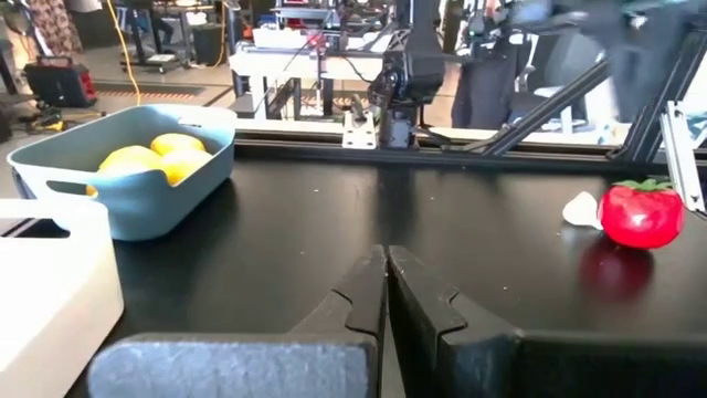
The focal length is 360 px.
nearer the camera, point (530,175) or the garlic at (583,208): The garlic at (583,208)
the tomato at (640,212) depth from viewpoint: 33 cm
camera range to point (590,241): 37 cm
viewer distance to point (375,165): 52 cm
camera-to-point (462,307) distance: 7 cm
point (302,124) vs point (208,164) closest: Point (208,164)
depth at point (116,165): 38 cm
